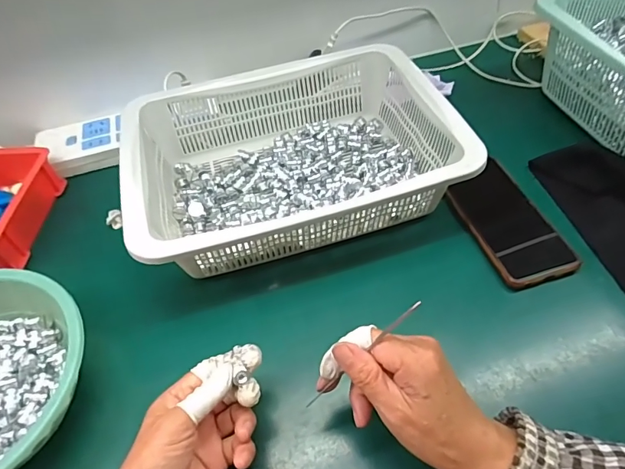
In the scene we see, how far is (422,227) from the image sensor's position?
466 millimetres

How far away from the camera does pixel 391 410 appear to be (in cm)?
25.9

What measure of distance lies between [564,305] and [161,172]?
43.0 centimetres

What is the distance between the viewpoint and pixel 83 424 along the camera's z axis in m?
0.380

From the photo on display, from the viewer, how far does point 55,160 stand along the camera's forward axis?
1.732ft

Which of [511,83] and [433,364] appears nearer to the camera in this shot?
[433,364]

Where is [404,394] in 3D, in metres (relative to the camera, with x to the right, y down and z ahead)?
(0.056, 0.097, 0.263)

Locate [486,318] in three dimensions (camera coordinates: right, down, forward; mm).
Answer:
(156, 75, 388)

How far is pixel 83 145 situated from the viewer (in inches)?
21.34

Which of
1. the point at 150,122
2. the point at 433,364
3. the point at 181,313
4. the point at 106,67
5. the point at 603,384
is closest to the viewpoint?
the point at 433,364

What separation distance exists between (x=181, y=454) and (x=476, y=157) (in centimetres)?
33.1

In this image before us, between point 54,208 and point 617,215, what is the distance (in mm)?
617

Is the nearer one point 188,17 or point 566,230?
point 566,230

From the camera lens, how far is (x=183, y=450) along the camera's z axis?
0.870 ft

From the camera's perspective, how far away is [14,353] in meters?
0.383

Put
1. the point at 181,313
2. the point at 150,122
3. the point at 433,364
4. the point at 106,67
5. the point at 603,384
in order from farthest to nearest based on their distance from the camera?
the point at 106,67
the point at 150,122
the point at 181,313
the point at 603,384
the point at 433,364

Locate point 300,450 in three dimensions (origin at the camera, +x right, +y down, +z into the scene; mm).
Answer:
(-9, 165, 332)

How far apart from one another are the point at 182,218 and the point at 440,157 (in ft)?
0.927

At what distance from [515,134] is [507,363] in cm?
31.3

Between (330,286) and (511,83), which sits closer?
(330,286)

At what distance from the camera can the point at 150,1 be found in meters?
0.580

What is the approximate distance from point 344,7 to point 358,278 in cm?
45.2

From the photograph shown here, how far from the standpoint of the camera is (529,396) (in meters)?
0.341
